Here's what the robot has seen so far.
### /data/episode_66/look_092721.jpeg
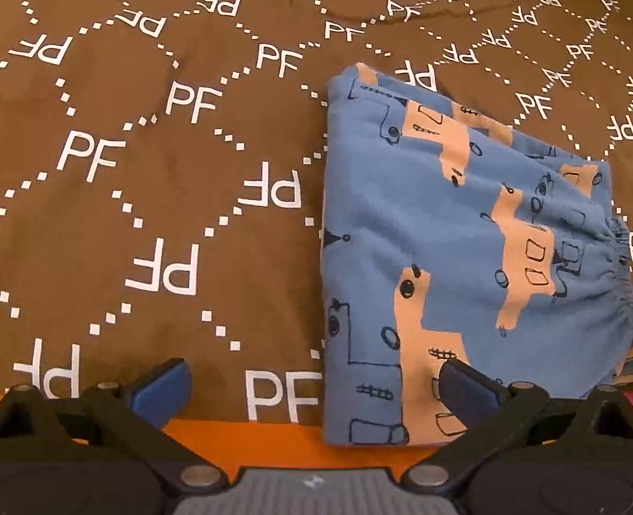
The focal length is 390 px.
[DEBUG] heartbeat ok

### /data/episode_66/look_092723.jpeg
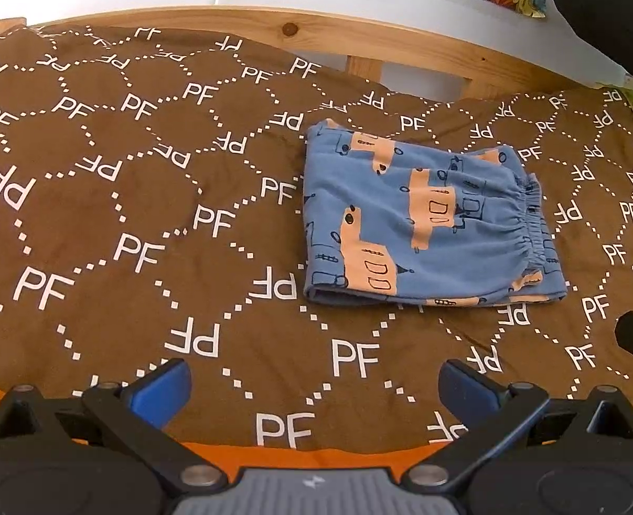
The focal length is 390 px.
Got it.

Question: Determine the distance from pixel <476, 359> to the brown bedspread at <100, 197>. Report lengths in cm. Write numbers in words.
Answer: twenty-nine centimetres

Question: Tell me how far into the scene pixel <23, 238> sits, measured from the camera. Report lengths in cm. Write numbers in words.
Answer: nineteen centimetres

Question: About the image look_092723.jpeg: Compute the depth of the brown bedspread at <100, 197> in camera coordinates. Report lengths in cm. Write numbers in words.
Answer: twenty-four centimetres

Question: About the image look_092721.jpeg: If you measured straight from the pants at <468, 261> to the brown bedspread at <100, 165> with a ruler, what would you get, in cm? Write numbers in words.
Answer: nineteen centimetres

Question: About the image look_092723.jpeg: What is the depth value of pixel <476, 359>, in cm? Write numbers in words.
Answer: twenty-six centimetres

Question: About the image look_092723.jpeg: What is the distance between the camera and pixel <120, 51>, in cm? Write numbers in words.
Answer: thirty-five centimetres

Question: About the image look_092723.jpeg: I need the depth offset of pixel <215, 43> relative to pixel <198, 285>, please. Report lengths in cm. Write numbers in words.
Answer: seventeen centimetres

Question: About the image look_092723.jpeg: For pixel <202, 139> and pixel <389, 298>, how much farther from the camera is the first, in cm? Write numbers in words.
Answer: nine centimetres

